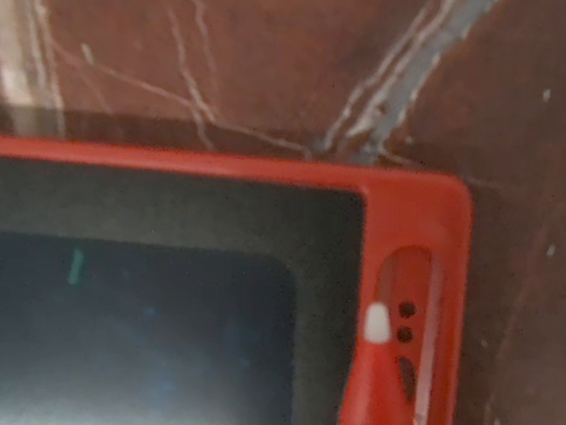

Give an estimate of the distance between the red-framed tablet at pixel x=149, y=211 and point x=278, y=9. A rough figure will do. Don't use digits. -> Thirty-two millimetres
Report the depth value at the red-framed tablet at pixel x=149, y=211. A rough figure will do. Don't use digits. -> Eighty-nine millimetres
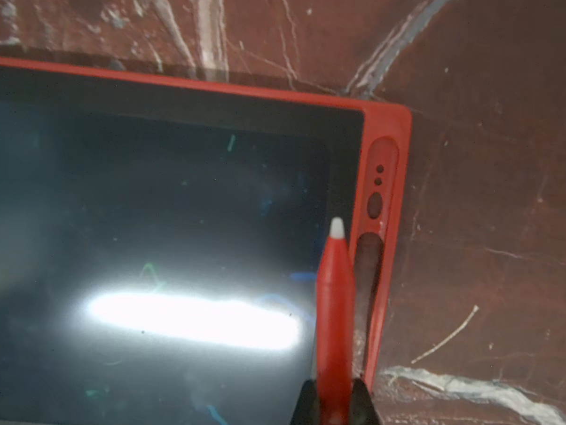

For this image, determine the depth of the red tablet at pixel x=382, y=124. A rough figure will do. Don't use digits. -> Ninety-six millimetres
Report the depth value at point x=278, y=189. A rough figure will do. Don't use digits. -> One hundred eight millimetres
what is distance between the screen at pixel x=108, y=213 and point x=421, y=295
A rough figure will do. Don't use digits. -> One hundred fifteen millimetres
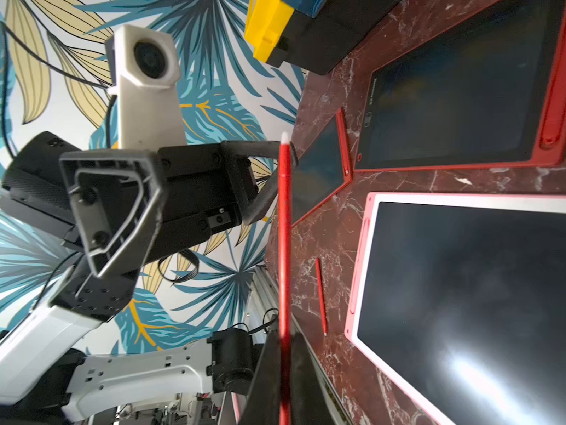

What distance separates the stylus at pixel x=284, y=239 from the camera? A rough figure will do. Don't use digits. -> Eighty-three millimetres
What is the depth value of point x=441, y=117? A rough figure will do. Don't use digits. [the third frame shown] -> Two hundred forty-seven millimetres
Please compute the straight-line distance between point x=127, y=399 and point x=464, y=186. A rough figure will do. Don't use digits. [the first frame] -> Sixty millimetres
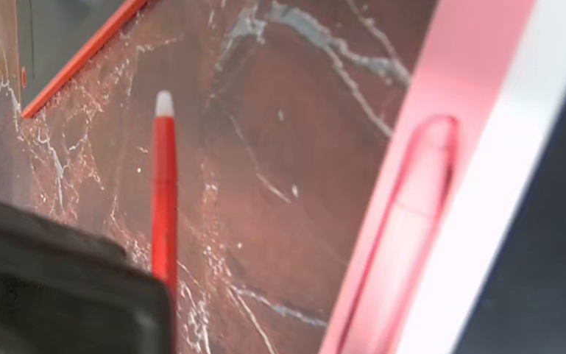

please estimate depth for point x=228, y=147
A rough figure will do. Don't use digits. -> One hundred forty-two millimetres
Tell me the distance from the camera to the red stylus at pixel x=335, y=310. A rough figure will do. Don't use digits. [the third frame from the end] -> Eighty-two millimetres
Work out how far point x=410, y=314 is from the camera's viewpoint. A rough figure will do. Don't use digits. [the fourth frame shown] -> Ninety-six millimetres
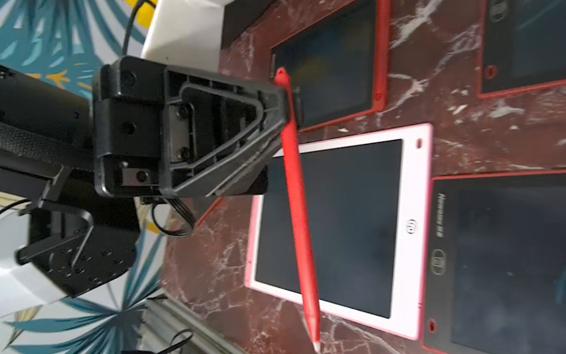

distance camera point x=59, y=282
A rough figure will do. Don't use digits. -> Two hundred eighty-nine millimetres
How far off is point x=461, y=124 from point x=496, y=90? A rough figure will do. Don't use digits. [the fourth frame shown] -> Six millimetres
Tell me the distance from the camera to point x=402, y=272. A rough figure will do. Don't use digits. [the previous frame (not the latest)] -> Ninety-eight millimetres
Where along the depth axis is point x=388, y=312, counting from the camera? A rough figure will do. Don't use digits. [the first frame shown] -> Eighty-five millimetres
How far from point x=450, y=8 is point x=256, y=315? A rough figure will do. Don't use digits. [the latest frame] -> Four hundred twenty millimetres
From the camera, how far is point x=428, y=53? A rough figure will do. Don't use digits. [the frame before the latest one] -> Ninety-nine millimetres
